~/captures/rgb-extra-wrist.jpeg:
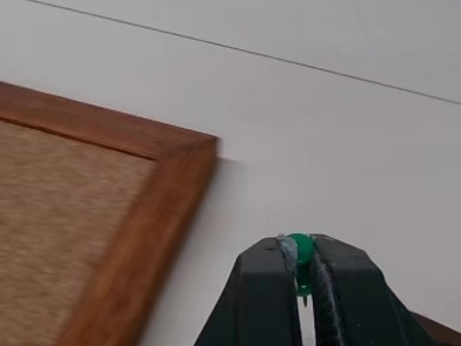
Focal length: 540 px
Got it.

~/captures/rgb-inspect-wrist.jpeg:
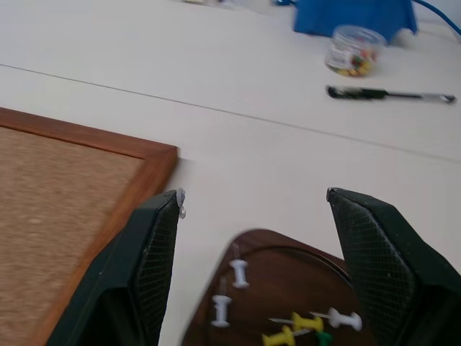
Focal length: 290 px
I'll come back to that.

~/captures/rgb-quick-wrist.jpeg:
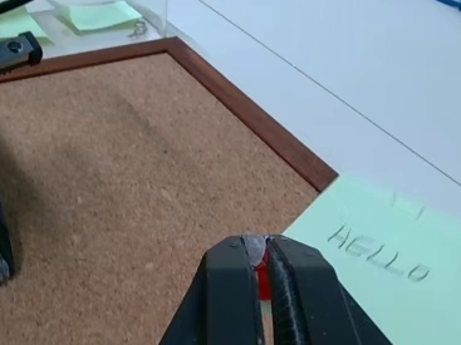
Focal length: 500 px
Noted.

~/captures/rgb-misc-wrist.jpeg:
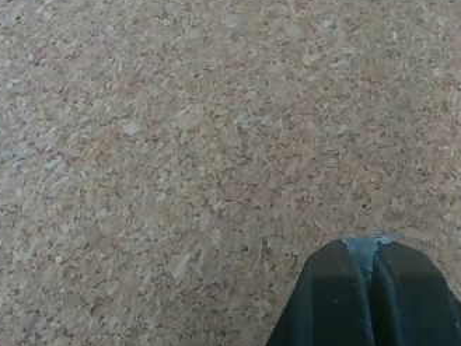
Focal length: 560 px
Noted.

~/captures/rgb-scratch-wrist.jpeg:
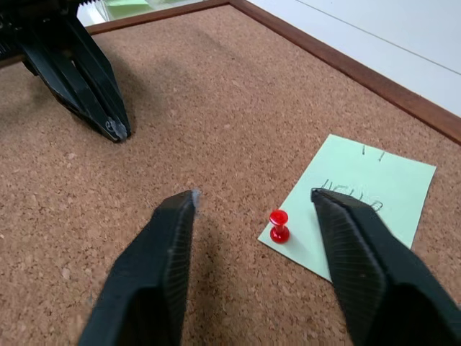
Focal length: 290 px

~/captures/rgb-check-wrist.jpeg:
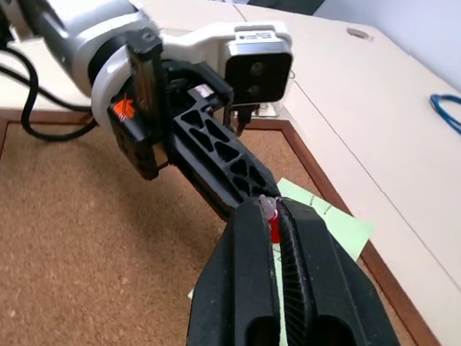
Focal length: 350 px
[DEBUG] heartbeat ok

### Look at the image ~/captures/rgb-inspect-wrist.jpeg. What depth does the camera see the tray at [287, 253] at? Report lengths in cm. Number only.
16.0

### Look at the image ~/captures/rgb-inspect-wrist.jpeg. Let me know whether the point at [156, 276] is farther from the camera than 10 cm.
No.

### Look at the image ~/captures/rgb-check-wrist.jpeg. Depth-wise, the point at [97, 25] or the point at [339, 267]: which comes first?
point at [339, 267]

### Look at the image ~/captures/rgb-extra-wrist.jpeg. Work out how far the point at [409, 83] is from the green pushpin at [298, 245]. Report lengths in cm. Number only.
19.3

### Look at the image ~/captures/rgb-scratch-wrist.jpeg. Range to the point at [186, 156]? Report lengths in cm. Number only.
14.6

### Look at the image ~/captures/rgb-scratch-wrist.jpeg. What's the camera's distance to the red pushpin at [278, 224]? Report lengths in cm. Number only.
10.2

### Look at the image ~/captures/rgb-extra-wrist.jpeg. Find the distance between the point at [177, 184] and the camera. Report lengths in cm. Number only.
18.9

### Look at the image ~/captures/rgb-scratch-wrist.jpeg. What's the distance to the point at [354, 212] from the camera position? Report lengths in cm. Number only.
8.5

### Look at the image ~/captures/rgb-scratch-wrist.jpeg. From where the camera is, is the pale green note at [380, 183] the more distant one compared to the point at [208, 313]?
Yes.

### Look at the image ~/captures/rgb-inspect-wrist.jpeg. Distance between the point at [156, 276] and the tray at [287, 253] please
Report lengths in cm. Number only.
10.5

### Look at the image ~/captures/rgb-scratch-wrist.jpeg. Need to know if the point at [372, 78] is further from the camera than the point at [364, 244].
Yes.

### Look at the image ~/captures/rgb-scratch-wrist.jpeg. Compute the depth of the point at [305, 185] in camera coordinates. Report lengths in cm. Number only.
13.1

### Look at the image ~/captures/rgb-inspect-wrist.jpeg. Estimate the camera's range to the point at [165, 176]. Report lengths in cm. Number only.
19.3

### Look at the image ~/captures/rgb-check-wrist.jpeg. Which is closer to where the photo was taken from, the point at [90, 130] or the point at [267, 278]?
point at [267, 278]

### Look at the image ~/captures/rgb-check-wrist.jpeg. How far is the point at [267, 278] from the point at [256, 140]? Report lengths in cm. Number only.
30.2

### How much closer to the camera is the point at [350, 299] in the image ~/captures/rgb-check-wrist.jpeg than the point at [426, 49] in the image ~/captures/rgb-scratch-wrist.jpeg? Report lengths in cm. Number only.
17.7

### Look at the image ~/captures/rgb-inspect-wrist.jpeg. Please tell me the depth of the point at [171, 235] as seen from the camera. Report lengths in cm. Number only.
8.6

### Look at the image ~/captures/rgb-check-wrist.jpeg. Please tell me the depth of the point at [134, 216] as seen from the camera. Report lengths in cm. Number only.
24.9

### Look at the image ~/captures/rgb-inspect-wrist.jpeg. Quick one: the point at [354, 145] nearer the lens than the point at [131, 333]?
No.

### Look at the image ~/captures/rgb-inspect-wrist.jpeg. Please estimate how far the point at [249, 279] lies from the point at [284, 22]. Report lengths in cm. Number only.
45.3

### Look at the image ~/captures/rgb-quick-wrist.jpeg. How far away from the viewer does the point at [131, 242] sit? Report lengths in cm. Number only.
21.2

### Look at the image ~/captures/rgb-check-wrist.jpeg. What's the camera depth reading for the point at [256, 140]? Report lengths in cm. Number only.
36.1

